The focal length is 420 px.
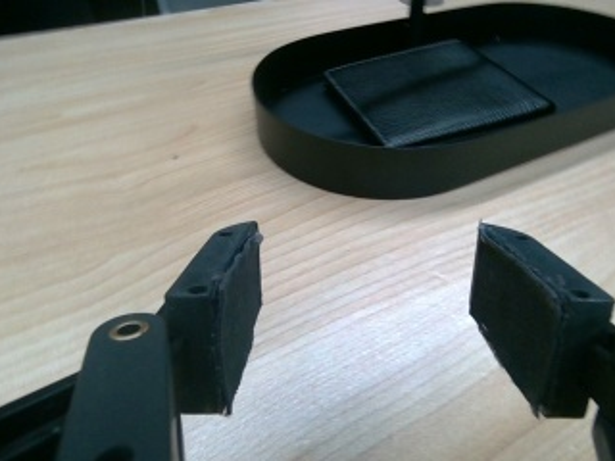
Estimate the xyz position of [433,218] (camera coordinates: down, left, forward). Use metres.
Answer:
(-0.006, -0.061, 0.199)

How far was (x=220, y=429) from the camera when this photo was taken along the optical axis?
13.2 cm

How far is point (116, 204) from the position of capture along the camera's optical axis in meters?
0.214

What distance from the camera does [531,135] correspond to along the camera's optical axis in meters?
0.213

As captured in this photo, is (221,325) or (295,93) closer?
(221,325)

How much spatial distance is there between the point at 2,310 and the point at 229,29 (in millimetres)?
320

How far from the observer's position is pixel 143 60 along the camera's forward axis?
1.134ft

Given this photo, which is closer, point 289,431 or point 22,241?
point 289,431

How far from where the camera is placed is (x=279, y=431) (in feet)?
0.430

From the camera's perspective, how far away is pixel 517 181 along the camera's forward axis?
0.218 m

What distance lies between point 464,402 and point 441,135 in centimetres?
14.3

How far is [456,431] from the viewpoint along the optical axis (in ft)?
0.421

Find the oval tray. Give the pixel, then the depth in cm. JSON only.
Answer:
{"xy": [419, 168], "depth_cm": 19.7}

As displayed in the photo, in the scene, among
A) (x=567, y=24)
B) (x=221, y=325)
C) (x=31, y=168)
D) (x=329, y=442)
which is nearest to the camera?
(x=221, y=325)

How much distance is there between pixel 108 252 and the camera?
7.46 inches

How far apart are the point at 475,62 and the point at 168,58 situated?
0.240 m

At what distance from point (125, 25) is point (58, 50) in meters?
0.072

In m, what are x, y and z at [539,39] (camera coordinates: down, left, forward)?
(-0.165, -0.200, 0.349)
